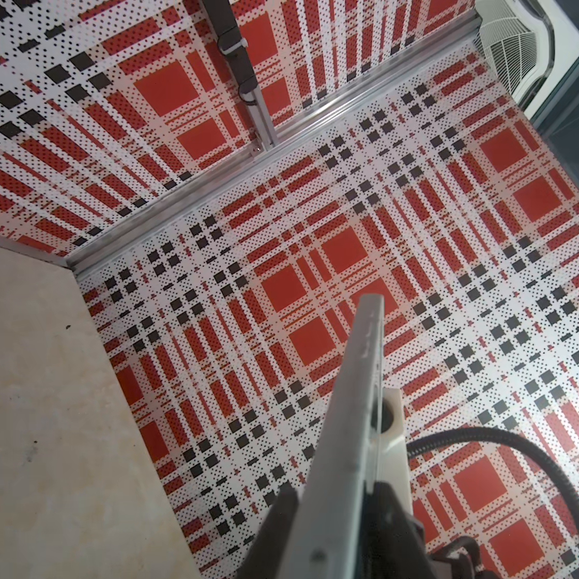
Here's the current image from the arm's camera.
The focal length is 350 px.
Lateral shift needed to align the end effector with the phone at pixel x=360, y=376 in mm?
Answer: Right: 9mm.
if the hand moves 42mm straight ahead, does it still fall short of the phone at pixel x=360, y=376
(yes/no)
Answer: No.
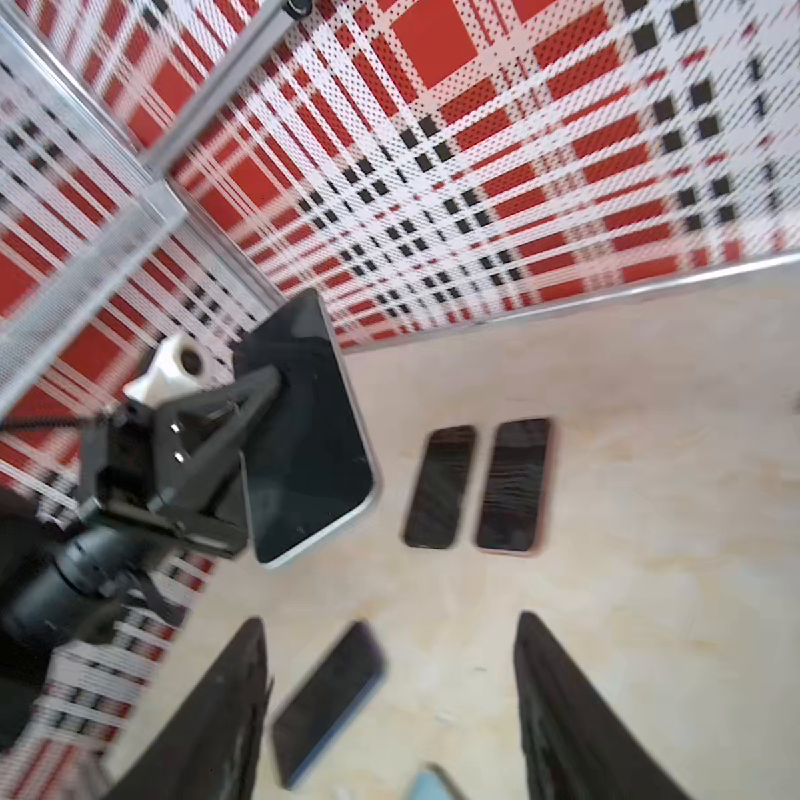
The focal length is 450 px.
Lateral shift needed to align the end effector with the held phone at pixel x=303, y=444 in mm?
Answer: Left: 39mm.
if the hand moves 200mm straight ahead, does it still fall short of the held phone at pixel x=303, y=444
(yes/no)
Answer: No.
